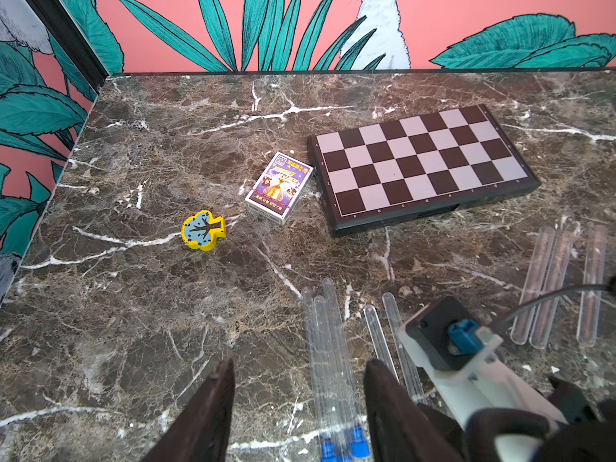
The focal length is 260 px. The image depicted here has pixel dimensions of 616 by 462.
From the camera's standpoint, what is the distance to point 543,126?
0.432 metres

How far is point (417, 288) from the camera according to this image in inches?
12.67

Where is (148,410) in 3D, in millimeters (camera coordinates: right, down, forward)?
(-164, 172, 261)

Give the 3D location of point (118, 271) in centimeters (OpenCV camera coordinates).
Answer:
(-24.1, 4.8, 31.6)

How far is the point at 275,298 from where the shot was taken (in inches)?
12.23

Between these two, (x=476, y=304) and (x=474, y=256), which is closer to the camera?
(x=476, y=304)

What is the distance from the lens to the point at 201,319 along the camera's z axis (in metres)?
0.298

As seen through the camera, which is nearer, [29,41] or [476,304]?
[476,304]

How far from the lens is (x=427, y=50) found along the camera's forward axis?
0.487 meters

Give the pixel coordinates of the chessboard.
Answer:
(422, 164)

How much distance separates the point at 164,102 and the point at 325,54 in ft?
1.000

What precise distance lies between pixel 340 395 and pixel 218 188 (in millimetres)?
288

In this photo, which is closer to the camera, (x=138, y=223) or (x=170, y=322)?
(x=170, y=322)

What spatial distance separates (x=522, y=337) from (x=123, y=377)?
0.438 m

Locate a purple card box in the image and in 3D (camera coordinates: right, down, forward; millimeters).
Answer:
(278,186), at (-42, -57, 351)

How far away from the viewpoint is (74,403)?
0.261 meters

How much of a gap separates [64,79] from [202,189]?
13.42 inches

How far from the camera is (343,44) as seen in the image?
470 millimetres

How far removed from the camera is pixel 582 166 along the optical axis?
0.402 metres
